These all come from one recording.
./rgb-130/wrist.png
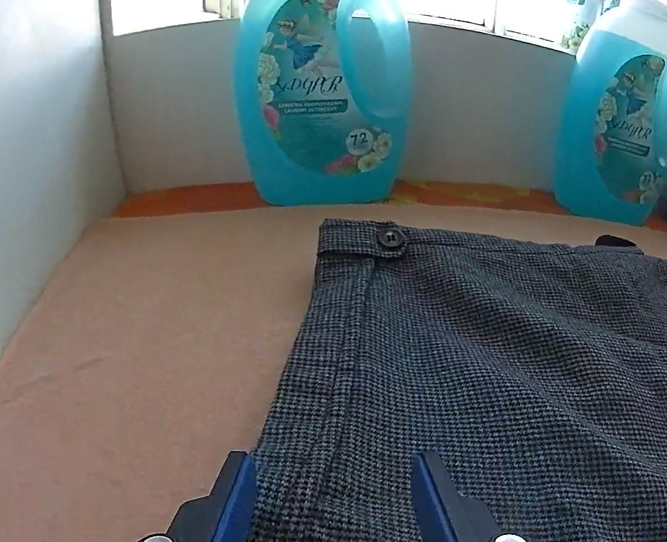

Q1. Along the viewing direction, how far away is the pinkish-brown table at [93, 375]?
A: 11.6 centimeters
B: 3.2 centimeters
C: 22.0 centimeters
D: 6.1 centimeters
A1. C

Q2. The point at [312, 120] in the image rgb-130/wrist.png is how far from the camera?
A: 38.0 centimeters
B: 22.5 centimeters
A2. A

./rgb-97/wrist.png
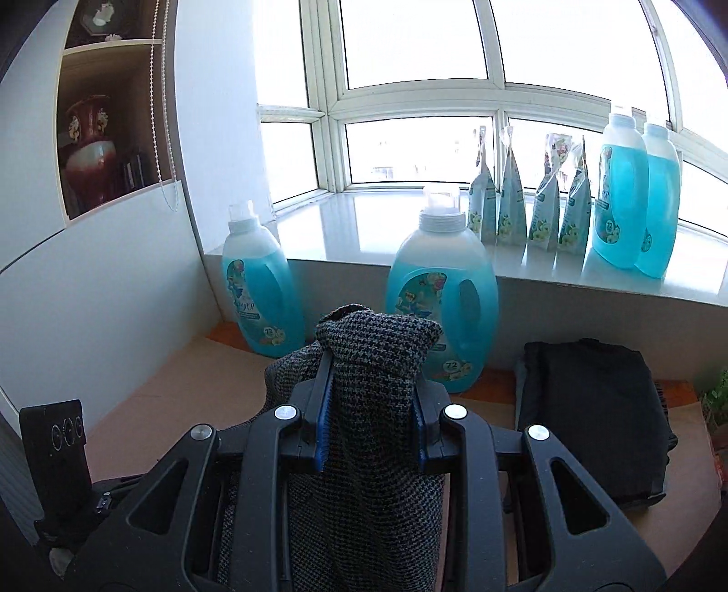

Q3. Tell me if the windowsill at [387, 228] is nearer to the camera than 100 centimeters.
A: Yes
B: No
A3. A

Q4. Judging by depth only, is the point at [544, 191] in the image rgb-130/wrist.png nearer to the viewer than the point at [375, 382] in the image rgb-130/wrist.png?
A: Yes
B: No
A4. B

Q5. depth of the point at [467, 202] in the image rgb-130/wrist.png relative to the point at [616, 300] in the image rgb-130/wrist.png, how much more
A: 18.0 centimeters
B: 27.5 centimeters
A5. A

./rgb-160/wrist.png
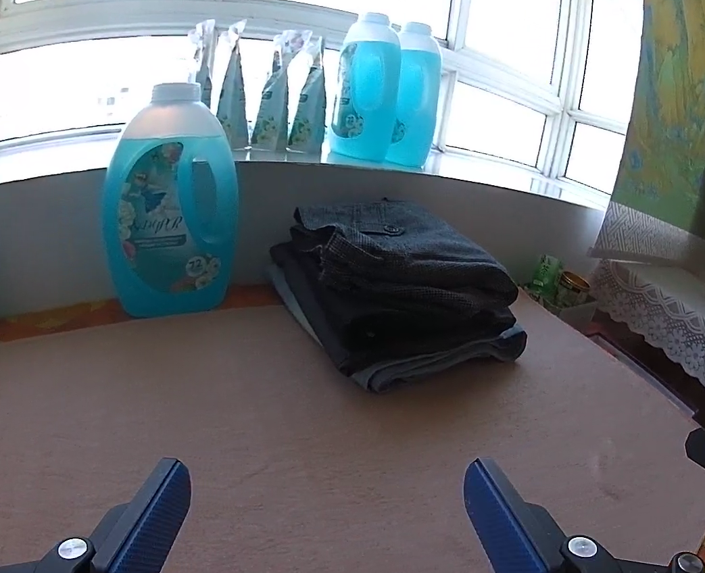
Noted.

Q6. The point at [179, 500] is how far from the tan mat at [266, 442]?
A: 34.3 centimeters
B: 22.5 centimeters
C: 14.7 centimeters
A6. B

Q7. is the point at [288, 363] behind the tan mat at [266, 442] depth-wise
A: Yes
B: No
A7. A

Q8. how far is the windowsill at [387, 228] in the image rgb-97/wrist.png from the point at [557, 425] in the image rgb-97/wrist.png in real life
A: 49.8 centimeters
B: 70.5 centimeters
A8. A

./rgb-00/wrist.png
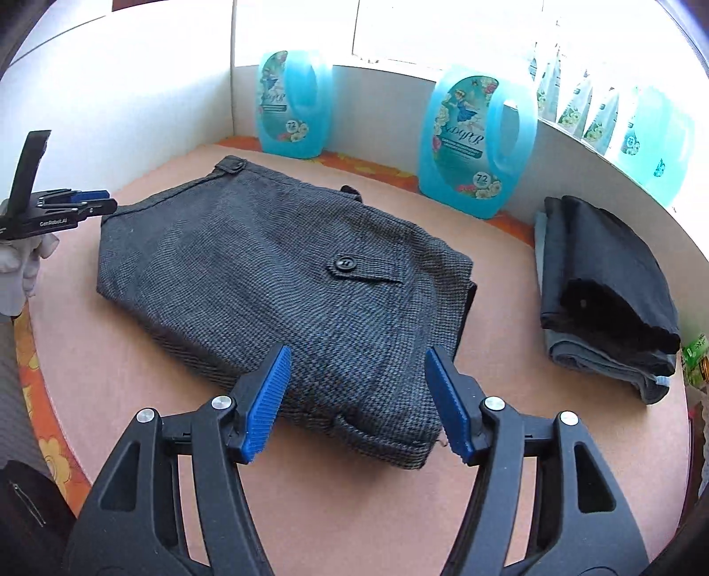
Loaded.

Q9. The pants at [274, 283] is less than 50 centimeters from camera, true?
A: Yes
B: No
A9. A

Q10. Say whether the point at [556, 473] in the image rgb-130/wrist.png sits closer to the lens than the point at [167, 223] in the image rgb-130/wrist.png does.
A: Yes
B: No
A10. A

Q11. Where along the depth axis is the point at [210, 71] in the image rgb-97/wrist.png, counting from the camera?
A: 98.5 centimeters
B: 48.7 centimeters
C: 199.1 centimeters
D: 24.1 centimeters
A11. B

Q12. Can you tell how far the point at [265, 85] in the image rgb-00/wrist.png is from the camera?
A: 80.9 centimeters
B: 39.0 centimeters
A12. B

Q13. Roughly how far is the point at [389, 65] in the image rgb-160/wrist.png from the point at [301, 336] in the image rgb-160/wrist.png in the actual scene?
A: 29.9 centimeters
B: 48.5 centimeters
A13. B

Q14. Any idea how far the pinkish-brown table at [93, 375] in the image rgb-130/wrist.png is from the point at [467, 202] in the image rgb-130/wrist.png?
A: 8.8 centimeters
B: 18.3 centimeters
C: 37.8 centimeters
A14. C

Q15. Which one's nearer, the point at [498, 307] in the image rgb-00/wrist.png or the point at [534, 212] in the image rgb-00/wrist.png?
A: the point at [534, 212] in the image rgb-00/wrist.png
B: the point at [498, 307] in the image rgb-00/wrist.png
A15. B

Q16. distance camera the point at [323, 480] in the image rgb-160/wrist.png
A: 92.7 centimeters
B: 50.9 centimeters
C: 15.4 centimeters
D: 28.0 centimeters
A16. D

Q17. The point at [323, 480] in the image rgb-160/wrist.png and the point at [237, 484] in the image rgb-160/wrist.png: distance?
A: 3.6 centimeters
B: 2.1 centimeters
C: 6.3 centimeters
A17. C

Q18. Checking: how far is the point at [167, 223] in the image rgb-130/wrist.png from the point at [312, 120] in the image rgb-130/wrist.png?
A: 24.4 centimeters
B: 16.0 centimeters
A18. B

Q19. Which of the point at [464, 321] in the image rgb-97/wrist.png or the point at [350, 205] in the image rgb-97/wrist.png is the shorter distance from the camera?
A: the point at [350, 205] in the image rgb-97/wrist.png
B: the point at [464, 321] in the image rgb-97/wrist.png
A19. B

